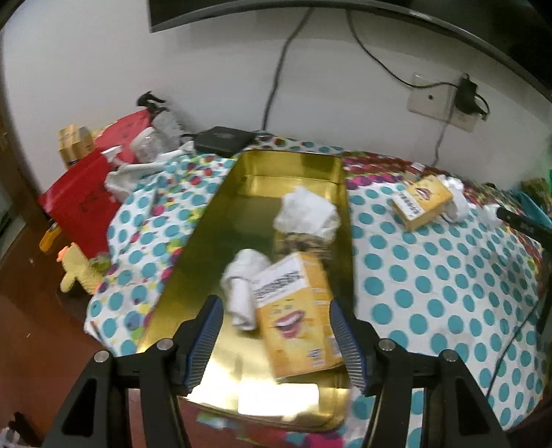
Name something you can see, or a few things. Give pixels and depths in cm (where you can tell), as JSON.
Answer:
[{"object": "gold tin tray", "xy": [291, 163], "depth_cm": 35.5}, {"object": "crumpled white cloth", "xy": [306, 212], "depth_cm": 24.1}, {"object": "polka-dot cloth", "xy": [421, 279], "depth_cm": 22.9}, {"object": "rolled white cloth", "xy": [242, 279], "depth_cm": 19.4}, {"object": "braided rope ball", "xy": [306, 242]}]

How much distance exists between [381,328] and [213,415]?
0.18m

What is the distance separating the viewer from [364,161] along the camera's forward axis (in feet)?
1.42

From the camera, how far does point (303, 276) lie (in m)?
0.15

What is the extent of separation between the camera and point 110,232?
1.079 ft

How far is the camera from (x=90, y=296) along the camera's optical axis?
14.16 inches

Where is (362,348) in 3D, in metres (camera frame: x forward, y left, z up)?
(0.070, -0.032, -0.045)

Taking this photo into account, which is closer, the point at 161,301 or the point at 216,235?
the point at 161,301

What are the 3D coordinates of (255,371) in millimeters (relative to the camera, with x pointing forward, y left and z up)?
(167, 18, -127)

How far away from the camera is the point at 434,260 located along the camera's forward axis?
9.77 inches

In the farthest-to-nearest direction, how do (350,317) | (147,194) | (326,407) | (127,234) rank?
(147,194) → (127,234) → (326,407) → (350,317)

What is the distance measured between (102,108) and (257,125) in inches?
21.91

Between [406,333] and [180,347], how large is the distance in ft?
0.70

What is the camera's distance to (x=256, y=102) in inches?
18.10

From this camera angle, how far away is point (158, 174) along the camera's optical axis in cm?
38.7

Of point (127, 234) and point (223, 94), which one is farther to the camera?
point (223, 94)

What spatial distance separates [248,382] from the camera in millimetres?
159

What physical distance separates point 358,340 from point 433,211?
0.899 ft
